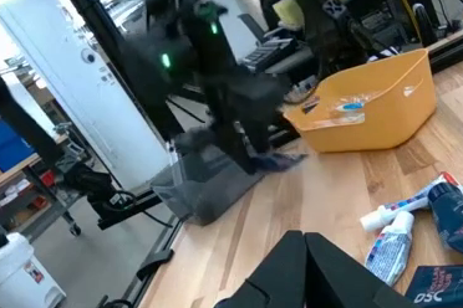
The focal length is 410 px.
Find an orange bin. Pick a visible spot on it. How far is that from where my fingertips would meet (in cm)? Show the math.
Where the fingertips would meet: at (305, 247), depth ≈ 10.9 cm
Orange bin: at (369, 108), depth ≈ 49.9 cm
Forward = object depth - fingertip depth = 49.9 - 10.9 = 39.0 cm
Right of the fingertips ≈ 11.7 cm
Down from the fingertips ≈ -10.6 cm
Distance = √(forward² + right² + down²) = √(39.0² + 11.7² + (-10.6)²) = 42.1 cm
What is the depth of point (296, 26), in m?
1.19
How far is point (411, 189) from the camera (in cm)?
43.1
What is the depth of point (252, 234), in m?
0.54
